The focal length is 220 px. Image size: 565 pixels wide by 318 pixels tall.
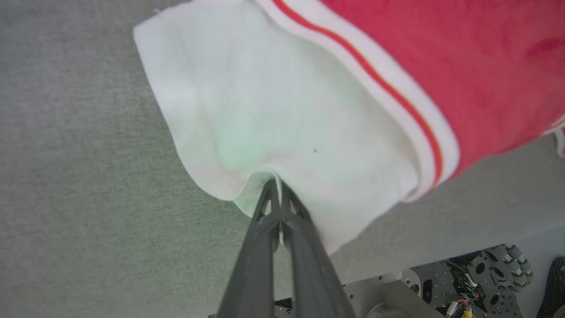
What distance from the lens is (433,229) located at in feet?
0.50

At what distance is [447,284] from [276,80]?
0.65 metres

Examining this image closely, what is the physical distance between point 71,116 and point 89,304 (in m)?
0.11

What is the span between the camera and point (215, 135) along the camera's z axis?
4.33 inches

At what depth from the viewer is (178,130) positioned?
0.348 feet

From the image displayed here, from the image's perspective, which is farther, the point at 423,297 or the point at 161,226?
the point at 423,297

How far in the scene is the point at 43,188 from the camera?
0.341 feet

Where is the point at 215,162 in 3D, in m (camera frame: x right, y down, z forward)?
(-0.034, 0.006, 0.112)

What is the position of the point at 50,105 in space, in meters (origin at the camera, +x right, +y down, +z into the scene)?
(-0.109, -0.022, 0.097)

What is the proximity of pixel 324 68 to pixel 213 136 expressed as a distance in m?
0.07

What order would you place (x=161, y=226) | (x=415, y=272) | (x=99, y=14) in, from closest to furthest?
1. (x=99, y=14)
2. (x=161, y=226)
3. (x=415, y=272)

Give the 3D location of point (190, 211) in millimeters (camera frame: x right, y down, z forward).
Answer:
(-51, 34, 121)

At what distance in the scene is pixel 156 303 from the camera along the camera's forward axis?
0.13 m

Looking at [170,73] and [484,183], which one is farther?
[484,183]

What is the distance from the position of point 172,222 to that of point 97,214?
3.9 centimetres

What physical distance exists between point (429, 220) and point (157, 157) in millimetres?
179

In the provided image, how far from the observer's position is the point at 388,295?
0.40m

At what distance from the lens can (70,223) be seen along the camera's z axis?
11.0cm

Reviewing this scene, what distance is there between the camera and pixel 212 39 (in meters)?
0.10

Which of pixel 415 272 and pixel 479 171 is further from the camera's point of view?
pixel 415 272

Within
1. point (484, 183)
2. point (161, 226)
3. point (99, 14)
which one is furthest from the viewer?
point (484, 183)

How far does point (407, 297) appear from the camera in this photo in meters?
0.39

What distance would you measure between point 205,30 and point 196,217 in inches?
3.84
